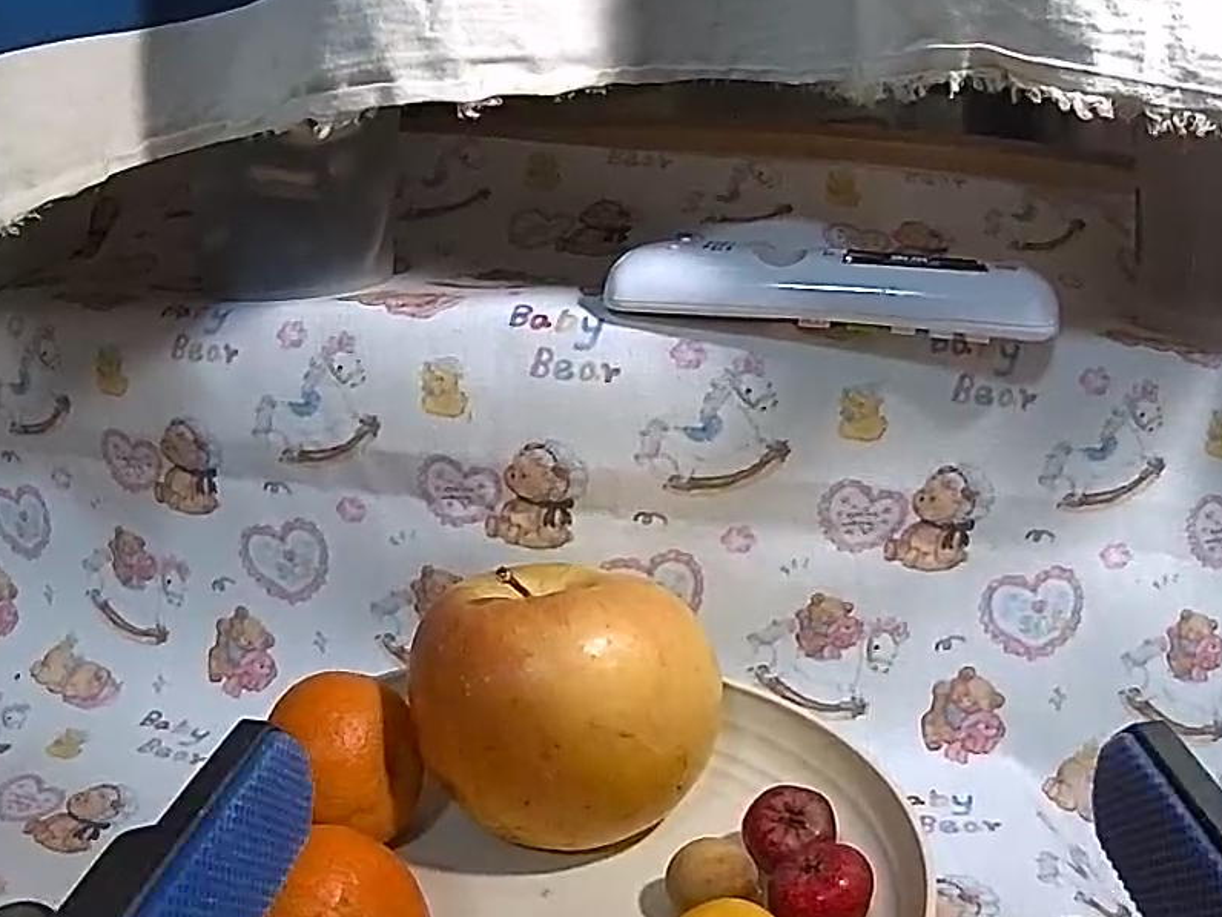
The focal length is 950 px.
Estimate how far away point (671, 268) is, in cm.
28.1
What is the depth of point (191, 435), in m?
0.29
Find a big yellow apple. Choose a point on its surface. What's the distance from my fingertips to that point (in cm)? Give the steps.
Where the fingertips would meet: pixel (712, 714), depth ≈ 12.9 cm
Big yellow apple: pixel (564, 690), depth ≈ 21.8 cm
Ahead = object depth - fingertip depth = 21.8 - 12.9 = 8.9 cm
Right of the fingertips ≈ -3.4 cm
Down from the fingertips ≈ 2.0 cm
Straight-line distance = √(ahead² + right² + down²) = √(8.9² + (-3.4)² + 2.0²) = 9.7 cm
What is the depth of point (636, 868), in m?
0.24
